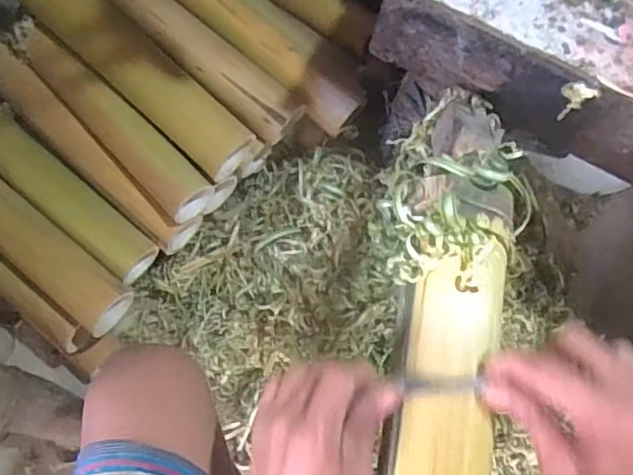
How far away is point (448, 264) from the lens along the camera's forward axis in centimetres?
41.6

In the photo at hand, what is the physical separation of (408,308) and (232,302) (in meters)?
0.431

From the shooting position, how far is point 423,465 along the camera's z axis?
14.94 inches

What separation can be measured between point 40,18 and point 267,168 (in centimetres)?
38.9

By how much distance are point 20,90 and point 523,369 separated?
0.756 metres

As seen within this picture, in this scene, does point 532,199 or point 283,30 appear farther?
point 532,199

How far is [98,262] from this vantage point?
2.431ft

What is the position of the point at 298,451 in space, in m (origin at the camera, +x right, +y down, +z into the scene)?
(-0.012, 0.132, 0.359)

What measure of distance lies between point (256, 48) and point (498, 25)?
378 millimetres

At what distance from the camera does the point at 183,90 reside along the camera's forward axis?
2.426 feet

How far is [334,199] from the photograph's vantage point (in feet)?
2.547

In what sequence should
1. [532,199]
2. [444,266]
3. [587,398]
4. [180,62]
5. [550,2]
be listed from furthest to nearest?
1. [532,199]
2. [180,62]
3. [550,2]
4. [444,266]
5. [587,398]

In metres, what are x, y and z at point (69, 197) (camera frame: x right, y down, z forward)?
(-0.344, -0.055, 0.768)

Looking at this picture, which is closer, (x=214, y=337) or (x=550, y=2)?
(x=550, y=2)

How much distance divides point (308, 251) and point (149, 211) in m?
0.222

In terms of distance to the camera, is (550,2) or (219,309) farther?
(219,309)

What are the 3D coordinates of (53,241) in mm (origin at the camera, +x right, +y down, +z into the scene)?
(-349, 5, 735)

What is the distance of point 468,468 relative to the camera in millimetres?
383

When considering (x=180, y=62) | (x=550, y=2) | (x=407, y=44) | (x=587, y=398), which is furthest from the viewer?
(x=180, y=62)

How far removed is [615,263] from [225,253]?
64.6 centimetres

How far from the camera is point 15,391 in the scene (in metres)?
0.678

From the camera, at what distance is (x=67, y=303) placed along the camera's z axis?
715 mm

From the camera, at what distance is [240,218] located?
33.64 inches
